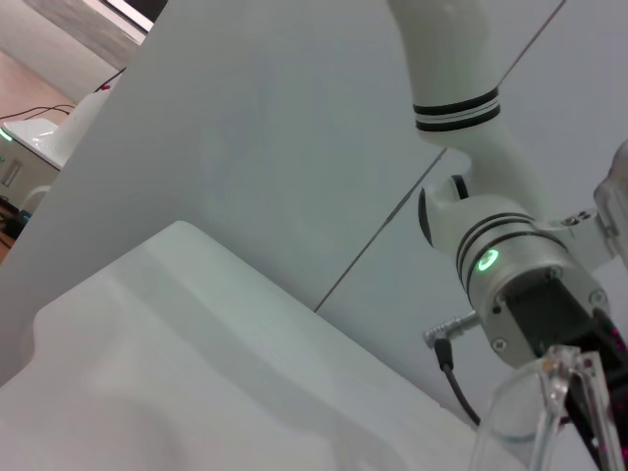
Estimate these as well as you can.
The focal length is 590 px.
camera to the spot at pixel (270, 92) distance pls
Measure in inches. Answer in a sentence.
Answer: Seen from the camera, the spot at pixel (270, 92) lies at a depth of 29.7 inches.
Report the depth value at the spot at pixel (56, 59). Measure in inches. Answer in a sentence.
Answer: The range from the camera to the spot at pixel (56, 59) is 156.2 inches.
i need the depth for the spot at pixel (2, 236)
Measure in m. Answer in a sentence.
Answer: Along the camera's viewing axis, the spot at pixel (2, 236) is 1.922 metres out.
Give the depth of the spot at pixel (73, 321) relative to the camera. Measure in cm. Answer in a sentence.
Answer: Measured from the camera, the spot at pixel (73, 321) is 43.4 centimetres away.
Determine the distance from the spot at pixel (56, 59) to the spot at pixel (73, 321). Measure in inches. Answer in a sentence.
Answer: A string stretched from the spot at pixel (56, 59) to the spot at pixel (73, 321) would measure 159.8 inches.
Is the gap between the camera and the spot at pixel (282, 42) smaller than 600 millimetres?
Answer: No.
